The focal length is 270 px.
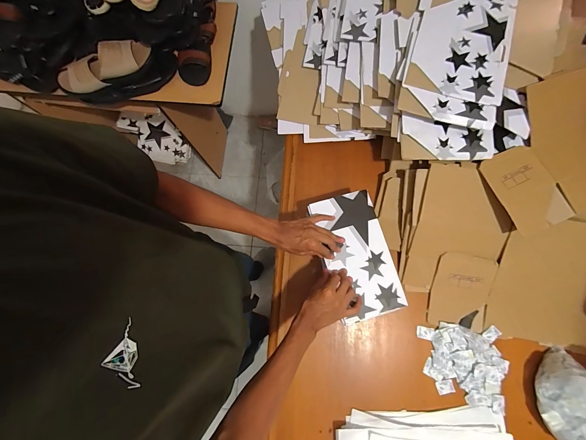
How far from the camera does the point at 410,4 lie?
66.1 cm

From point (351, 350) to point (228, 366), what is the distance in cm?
37.9

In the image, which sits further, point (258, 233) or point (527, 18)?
point (527, 18)

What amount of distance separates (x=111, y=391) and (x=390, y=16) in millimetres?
887

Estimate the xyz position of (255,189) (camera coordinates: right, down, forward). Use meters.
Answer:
(-0.223, -0.182, 1.572)

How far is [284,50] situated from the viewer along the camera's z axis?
839 mm

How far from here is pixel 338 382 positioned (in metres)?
0.653

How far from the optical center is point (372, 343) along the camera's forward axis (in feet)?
2.177

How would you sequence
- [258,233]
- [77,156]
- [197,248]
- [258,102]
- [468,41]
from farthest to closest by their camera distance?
[258,102], [468,41], [258,233], [197,248], [77,156]

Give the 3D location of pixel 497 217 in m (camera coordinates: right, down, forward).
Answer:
(0.483, -0.007, 0.632)

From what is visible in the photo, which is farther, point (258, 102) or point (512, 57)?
point (258, 102)

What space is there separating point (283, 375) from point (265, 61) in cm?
138.1

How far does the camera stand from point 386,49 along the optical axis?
670 millimetres

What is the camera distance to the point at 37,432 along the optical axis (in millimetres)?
151

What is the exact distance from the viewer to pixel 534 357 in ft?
2.150

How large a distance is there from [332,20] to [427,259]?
2.304ft

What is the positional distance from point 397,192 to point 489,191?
199mm

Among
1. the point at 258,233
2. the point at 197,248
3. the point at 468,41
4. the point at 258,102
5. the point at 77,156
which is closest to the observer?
the point at 77,156

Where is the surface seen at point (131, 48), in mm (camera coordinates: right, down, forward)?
(-487, -519, 809)

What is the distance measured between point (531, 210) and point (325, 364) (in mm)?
592

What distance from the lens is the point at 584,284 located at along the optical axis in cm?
63.5

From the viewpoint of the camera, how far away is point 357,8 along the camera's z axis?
0.708 metres
